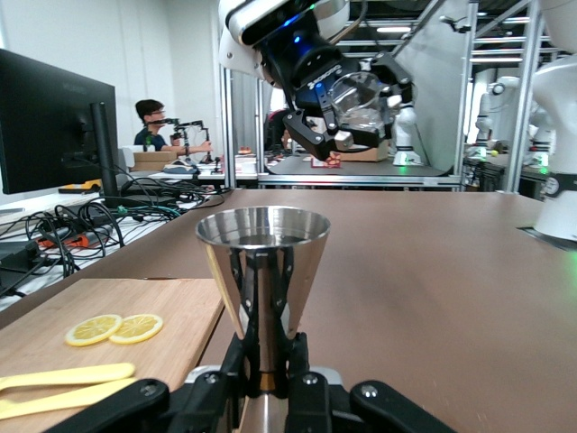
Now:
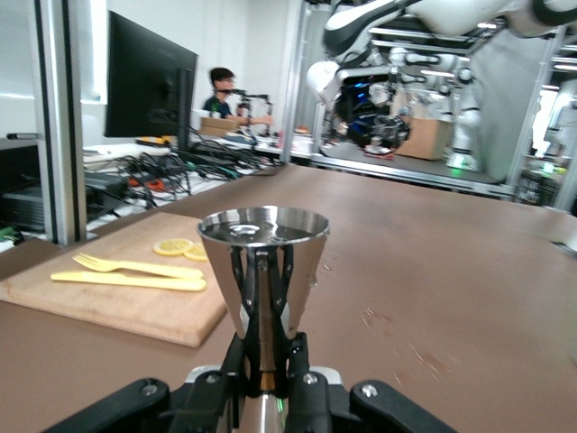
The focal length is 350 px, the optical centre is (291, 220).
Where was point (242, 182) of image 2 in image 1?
[184, 219]
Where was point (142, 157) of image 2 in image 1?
[58, 210]
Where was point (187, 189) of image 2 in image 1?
[119, 240]
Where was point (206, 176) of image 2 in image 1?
[143, 218]
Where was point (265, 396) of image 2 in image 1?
moved
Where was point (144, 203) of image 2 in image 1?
[61, 268]
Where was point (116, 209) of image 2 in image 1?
[20, 286]
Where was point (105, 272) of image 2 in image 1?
out of view
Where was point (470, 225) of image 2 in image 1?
[435, 225]
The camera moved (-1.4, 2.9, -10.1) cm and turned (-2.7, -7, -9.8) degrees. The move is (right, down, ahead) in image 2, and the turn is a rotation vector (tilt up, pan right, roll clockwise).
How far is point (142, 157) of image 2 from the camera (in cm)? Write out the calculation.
Same point in image 1: (58, 210)
Lens distortion: small
With the camera's turn undone = (58, 210) rotated by (2.7, 7, 9.8) degrees = (120, 161)
Shift in x = 120 - 142 = -22 px
Pixels from centre = 120 - 291 = -171 px
Depth = (focal length * move right - pixels from centre * move ahead) / shift = (350 * (-1.4) - (-171) * (-10.1)) / (-22) = (-490 - 1727.1) / (-22) = -2217.1 / (-22) = 100.8 cm
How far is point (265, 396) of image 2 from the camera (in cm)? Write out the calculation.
Same point in image 1: it moved, so can't triangulate
Depth ~ 13.0 cm
